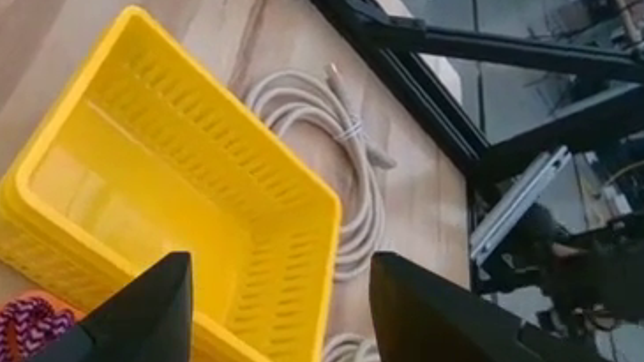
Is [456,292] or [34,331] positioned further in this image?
[34,331]

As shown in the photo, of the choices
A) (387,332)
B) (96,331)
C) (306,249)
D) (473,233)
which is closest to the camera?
(96,331)

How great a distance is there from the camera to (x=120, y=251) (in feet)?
0.870

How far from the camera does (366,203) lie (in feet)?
1.508

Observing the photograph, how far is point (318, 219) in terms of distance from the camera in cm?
31.0

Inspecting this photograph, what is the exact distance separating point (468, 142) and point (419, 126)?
0.262ft

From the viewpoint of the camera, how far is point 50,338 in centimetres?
15.1

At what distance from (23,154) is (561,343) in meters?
0.169

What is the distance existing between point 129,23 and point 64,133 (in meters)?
0.064

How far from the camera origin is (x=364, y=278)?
1.462ft

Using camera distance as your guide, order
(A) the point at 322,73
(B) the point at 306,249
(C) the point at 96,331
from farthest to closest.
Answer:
(A) the point at 322,73 > (B) the point at 306,249 > (C) the point at 96,331

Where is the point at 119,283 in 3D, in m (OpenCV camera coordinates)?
(-0.074, 0.037, 0.199)

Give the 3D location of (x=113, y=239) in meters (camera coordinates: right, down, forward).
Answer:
(-0.101, 0.028, 0.265)

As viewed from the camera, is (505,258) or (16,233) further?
(505,258)

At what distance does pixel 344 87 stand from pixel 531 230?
35.0 cm

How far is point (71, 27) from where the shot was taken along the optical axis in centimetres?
29.9

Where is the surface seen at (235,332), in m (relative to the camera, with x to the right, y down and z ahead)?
(-0.045, 0.078, 0.289)

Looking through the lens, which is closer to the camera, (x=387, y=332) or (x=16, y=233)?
(x=387, y=332)

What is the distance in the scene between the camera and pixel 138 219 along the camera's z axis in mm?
280

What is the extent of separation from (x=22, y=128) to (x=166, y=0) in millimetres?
159

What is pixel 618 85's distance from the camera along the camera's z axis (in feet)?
2.161

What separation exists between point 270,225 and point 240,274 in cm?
3.3

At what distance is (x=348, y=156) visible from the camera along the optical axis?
1.606ft
